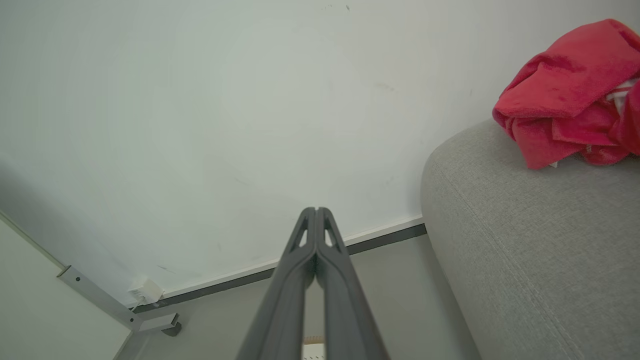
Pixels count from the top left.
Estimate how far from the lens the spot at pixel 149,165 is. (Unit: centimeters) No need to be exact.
65 centimeters
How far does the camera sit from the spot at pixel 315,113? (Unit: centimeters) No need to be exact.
55 centimeters
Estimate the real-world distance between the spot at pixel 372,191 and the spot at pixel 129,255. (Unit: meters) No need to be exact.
0.87 meters
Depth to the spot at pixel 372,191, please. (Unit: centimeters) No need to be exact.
66 centimeters
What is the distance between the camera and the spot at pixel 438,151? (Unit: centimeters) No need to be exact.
43 centimeters
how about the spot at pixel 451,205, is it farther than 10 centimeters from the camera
yes
